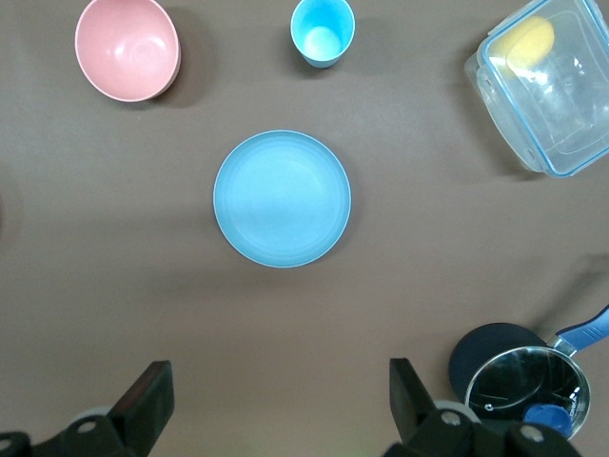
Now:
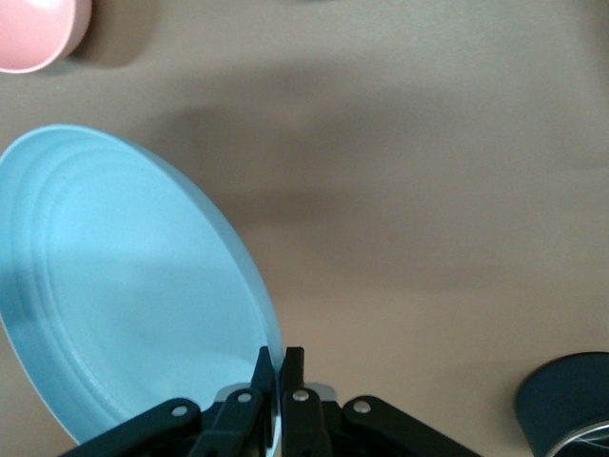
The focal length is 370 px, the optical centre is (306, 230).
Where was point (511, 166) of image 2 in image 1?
[427, 180]
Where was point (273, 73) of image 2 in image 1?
[282, 117]
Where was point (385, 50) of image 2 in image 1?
[349, 108]
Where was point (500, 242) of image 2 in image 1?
[426, 233]
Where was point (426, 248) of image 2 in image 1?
[378, 237]
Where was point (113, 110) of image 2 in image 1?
[173, 134]
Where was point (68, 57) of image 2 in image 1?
[151, 100]
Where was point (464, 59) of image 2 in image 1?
[395, 115]
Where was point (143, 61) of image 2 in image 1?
[200, 105]
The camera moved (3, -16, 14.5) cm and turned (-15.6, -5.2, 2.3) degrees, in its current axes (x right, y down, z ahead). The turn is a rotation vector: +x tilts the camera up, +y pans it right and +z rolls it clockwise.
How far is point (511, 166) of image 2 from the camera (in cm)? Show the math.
Same point in image 1: (427, 180)
Lens distortion: small
Without the rotation = (427, 180) rotated by (15.6, 5.2, -2.3) degrees = (473, 60)
Disparity in y = 60 - 166 = -106 px
Pixels from centre = 60 - 230 = -170 px
Depth = (focal length * move down - pixels from centre * move ahead) / disparity = (370 * (-16) - (-170) * 14.5) / (-106) = (-5920 - (-2465)) / (-106) = -3455 / (-106) = 32.6 cm
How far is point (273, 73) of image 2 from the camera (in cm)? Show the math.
Same point in image 1: (282, 117)
Lens distortion: small
Without the rotation = (282, 117) rotated by (15.6, 5.2, -2.3) degrees = (308, -5)
Disparity in y = -5 - 73 = -78 px
Pixels from centre = -5 - 230 = -235 px
Depth = (focal length * move down - pixels from centre * move ahead) / disparity = (370 * (-16) - (-235) * 14.5) / (-78) = (-5920 - (-3407.5)) / (-78) = -2512.5 / (-78) = 32.2 cm
